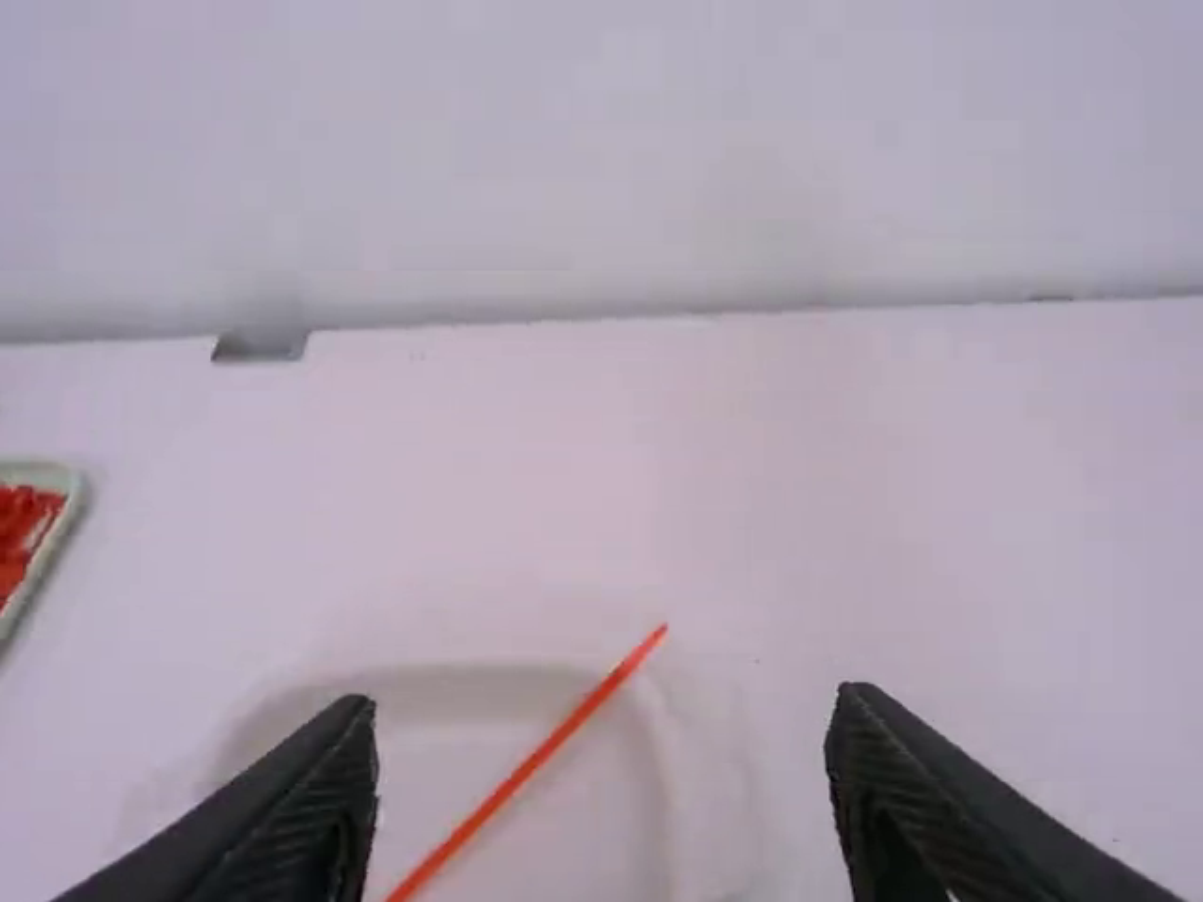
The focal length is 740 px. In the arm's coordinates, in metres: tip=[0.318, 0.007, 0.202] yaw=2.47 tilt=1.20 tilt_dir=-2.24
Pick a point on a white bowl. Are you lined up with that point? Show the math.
White bowl: pixel (621, 699)
Where the gripper would land if it went straight down: below the picture
Gap right in the picture: about -0.002 m
Gap up in the picture: about 0.103 m
Picture right, in the arm's axes = (cos(yaw), sin(yaw)) = (cos(2.47), sin(2.47)) = (-0.783, 0.622)
Picture up, in the arm's axes = (-sin(yaw), cos(yaw)) = (-0.622, -0.783)
Move = gap right * picture right + gap up * picture up = -0.002 * (-0.783, 0.622) + 0.103 * (-0.622, -0.783) = (-0.062, -0.082) m
New position = tip + move = (0.318, 0.007) + (-0.062, -0.082) = (0.256, -0.075) m
Length of the move = sqrt((-0.062)^2 + (-0.082)^2) = 0.103 m
Lined up (within 0.02 m)? 0.103 >= 0.02, so no
